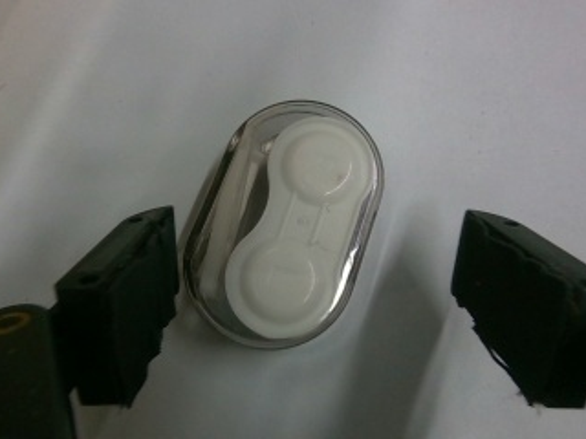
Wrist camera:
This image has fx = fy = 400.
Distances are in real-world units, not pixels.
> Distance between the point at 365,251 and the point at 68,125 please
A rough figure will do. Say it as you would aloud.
ten centimetres
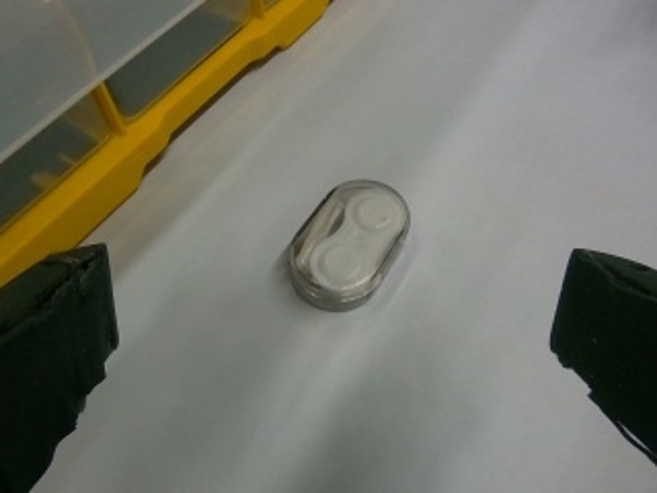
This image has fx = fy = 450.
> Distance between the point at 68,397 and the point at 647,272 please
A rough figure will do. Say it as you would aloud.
ten centimetres
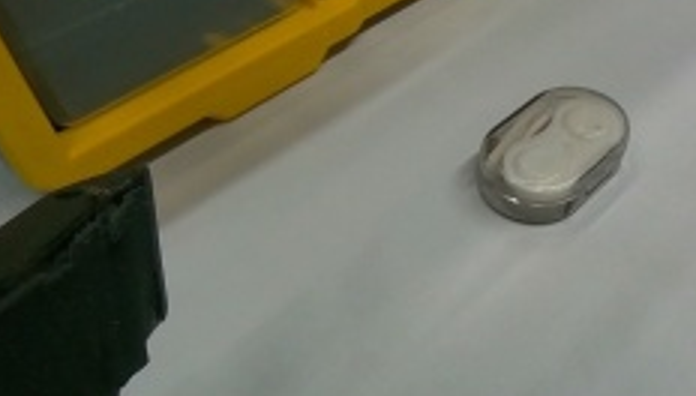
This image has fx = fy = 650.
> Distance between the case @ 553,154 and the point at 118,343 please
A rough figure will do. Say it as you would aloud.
eighteen centimetres
